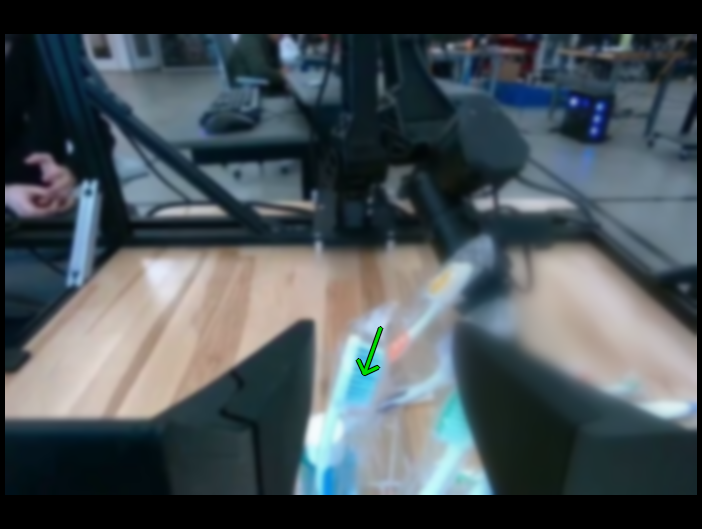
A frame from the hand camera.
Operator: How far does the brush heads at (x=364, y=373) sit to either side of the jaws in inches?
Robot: Left: 0.1 inches
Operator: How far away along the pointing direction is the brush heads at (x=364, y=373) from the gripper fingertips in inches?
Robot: Roughly 2.1 inches
